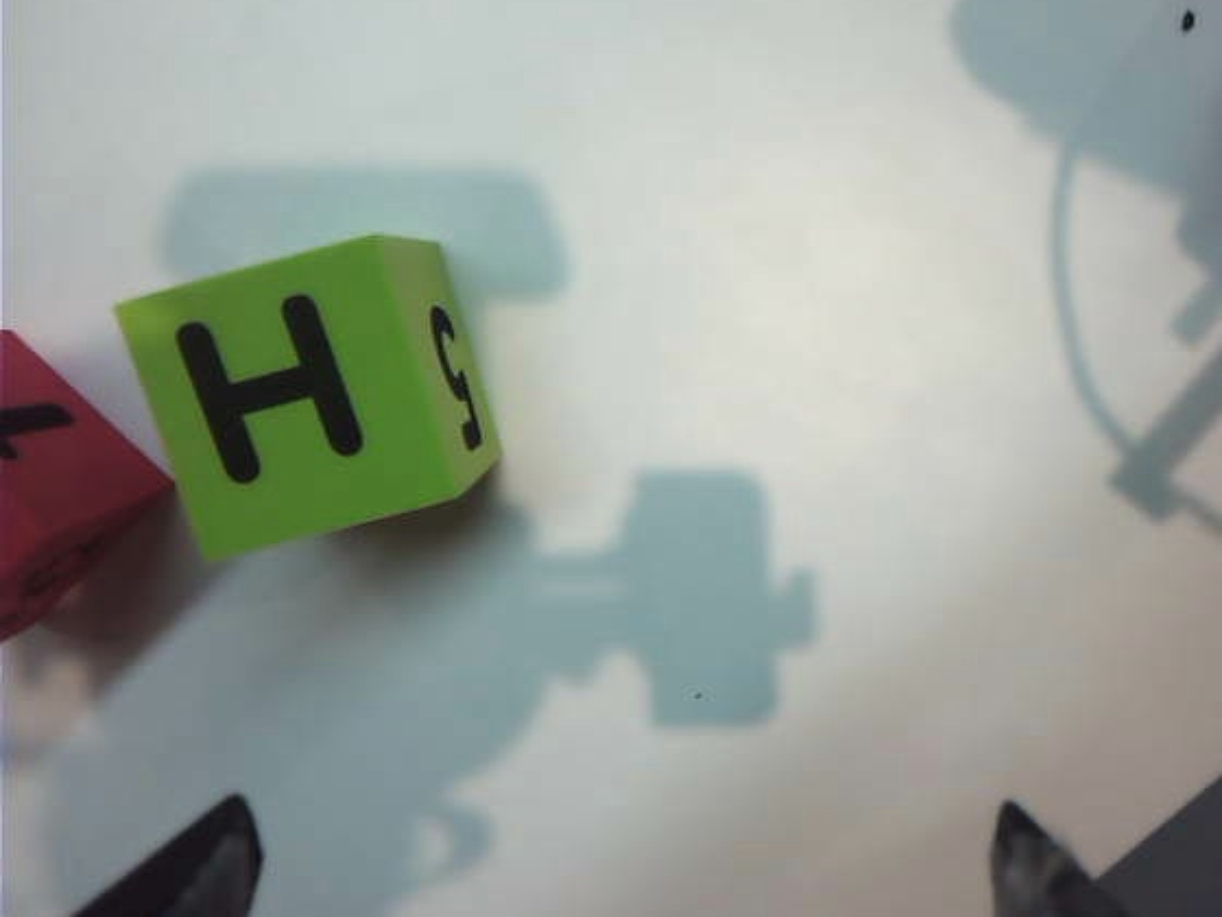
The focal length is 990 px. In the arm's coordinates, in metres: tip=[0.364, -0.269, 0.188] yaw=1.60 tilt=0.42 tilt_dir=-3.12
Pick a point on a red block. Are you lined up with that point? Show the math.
Red block: at (75, 483)
Where the gripper would land: (677, 541)
Offset right in the image ~ -0.124 m
Offset up in the image ~ 0.017 m
Image right, in the arm's axes = (cos(yaw), sin(yaw)) = (cos(1.60), sin(1.60)) = (-0.029, 1.000)
Image up, in the arm's axes = (-sin(yaw), cos(yaw)) = (-1.000, -0.029)
Move = offset right * image right + offset up * image up = -0.124 * (-0.029, 1.000) + 0.017 * (-1.000, -0.029) = (-0.013, -0.124) m
Target = tip + move = (0.364, -0.269) + (-0.013, -0.124) = (0.351, -0.393) m
Distance to move = sqrt((-0.013)**2 + (-0.124)**2) = 0.125 m
Lined up (within 0.02 m)? 0.125 >= 0.02, so no
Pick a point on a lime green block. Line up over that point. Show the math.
Lime green block: at (313, 378)
Where the gripper would land: (677, 541)
Offset right in the image ~ -0.067 m
Offset up in the image ~ 0.040 m
Image right, in the arm's axes = (cos(yaw), sin(yaw)) = (cos(1.60), sin(1.60)) = (-0.029, 1.000)
Image up, in the arm's axes = (-sin(yaw), cos(yaw)) = (-1.000, -0.029)
Move = offset right * image right + offset up * image up = -0.067 * (-0.029, 1.000) + 0.040 * (-1.000, -0.029) = (-0.038, -0.068) m
Target = tip + move = (0.364, -0.269) + (-0.038, -0.068) = (0.326, -0.337) m
Distance to move = sqrt((-0.038)**2 + (-0.068)**2) = 0.078 m
Lined up before the move (within 0.02 m)? 0.078 >= 0.02, so no
